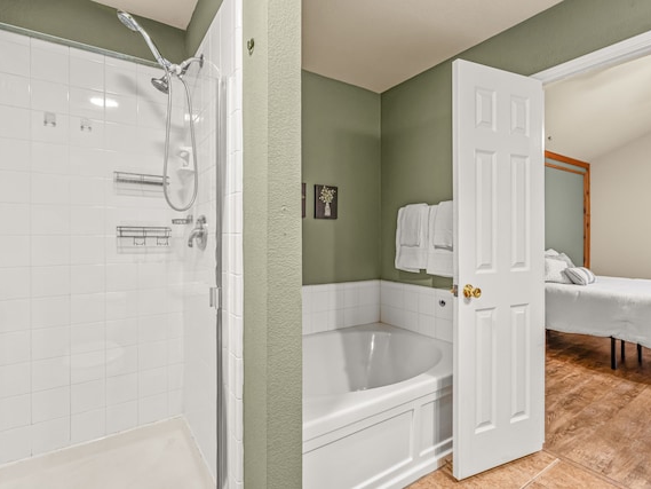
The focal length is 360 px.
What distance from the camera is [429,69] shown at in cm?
269

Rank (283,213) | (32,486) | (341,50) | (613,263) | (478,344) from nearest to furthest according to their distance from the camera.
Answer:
(283,213) < (32,486) < (478,344) < (341,50) < (613,263)

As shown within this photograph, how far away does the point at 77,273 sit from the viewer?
1623mm

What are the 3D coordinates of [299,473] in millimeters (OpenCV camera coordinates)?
(-87, 749, 1184)

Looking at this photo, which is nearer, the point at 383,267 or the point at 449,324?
the point at 449,324

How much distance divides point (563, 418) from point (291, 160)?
2664mm

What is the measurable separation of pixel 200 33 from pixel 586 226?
6.49 meters

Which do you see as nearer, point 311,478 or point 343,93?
point 311,478

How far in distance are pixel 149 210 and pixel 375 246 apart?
1.94 meters

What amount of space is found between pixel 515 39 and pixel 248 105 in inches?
72.9

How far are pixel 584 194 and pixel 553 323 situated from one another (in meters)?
3.29

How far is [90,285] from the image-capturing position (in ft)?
5.37

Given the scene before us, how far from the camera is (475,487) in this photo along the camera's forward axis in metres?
1.82

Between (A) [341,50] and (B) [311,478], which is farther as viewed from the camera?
(A) [341,50]

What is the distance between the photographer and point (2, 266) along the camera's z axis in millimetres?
1496

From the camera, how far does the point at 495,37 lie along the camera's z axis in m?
2.28

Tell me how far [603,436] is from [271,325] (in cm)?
243

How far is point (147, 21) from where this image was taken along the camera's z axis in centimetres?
204

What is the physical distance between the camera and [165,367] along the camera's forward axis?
1782 millimetres

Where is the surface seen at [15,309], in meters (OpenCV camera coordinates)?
(-1.34, 0.28, 1.54)

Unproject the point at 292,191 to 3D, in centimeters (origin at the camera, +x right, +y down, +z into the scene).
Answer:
(-11, -17, 114)

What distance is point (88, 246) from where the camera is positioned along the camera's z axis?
163 cm

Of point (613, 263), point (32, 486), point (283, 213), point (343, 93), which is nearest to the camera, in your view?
point (283, 213)
